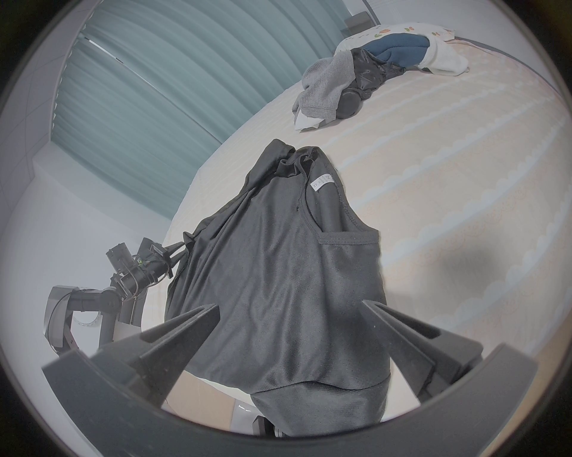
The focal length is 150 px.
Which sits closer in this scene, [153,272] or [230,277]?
[230,277]

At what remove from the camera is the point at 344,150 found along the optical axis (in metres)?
0.229

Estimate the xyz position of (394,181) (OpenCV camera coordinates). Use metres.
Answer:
(0.130, -0.056, 0.156)

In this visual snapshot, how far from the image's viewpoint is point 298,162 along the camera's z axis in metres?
0.244

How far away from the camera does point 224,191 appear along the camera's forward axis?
19.14 inches

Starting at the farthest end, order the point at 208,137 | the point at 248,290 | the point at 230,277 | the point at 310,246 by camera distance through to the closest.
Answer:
the point at 208,137, the point at 230,277, the point at 248,290, the point at 310,246

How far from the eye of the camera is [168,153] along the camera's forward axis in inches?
53.39

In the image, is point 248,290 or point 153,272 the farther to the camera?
point 153,272

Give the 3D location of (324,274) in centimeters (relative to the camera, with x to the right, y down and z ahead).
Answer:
(4.2, 4.9, 15.8)

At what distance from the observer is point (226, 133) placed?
132.9 centimetres

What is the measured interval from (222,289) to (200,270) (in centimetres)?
11.5

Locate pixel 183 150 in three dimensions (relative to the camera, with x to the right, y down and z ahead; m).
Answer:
(-1.113, -0.854, 1.375)

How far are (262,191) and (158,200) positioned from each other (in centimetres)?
243.4

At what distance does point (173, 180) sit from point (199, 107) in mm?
995

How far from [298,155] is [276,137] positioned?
246 millimetres

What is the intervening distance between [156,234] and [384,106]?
278.4 centimetres

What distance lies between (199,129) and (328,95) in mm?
1545

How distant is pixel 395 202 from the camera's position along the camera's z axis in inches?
5.77

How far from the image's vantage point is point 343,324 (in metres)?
0.119

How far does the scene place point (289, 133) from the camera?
1.288 ft

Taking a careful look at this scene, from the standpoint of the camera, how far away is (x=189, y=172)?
160.2 cm

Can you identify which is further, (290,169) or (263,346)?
(290,169)

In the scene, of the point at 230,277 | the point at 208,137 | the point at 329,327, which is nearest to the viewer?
the point at 329,327
